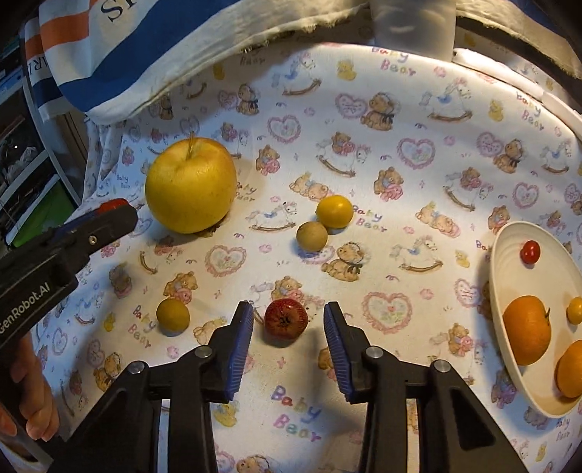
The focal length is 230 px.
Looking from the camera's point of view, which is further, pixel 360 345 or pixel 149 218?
pixel 149 218

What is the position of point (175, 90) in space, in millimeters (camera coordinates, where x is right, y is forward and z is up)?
(-142, 222, 184)

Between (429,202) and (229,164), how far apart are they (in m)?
0.190

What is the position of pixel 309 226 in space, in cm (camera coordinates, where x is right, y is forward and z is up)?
(1.3, 17.1, 0.8)

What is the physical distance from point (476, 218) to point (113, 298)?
36.2 centimetres

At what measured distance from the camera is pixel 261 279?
0.168 meters

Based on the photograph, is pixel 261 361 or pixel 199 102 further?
pixel 199 102

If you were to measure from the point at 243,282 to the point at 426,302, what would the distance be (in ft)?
0.445

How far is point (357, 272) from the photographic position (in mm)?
164

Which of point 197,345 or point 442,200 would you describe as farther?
point 442,200

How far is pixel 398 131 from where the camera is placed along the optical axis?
174 millimetres

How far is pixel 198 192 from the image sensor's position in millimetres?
167

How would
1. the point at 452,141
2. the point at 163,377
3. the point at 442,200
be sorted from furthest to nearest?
the point at 442,200 > the point at 452,141 > the point at 163,377

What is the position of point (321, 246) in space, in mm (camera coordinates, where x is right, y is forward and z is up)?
(23, 173, -7)

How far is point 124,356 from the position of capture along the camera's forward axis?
126 mm

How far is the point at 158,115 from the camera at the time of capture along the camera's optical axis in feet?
0.831

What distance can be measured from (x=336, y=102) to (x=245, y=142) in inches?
4.53

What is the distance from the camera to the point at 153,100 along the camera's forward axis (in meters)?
0.178

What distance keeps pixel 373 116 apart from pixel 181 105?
0.741 ft

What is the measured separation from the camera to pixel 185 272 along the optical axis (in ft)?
0.582

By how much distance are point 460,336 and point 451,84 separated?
18.9 cm

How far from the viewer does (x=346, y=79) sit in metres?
0.157

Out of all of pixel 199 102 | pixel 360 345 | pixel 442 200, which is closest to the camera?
pixel 360 345
